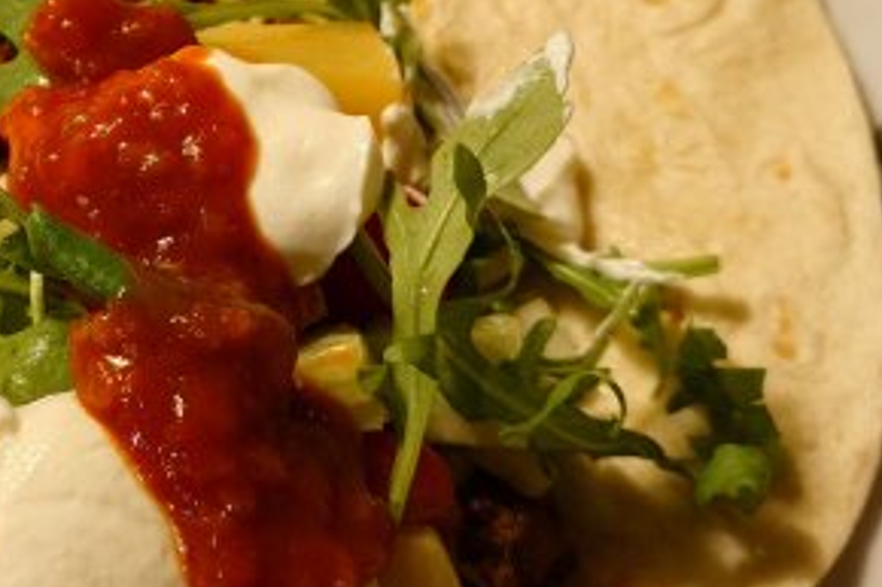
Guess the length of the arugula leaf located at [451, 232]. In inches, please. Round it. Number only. 3
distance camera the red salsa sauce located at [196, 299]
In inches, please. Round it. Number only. 12
